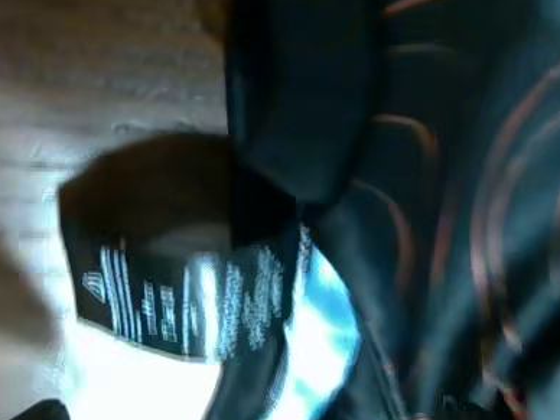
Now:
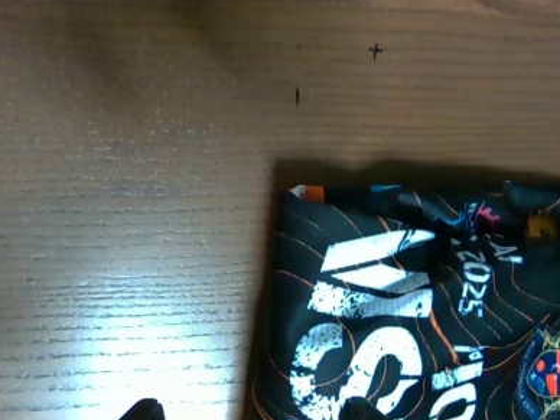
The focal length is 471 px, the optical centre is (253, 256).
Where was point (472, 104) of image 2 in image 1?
out of view
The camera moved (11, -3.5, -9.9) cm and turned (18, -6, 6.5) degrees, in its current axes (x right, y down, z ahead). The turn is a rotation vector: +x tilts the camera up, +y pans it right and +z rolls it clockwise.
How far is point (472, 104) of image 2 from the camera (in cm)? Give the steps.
In image 1: out of view, so can't triangulate
Depth by eye: about 20.8 cm
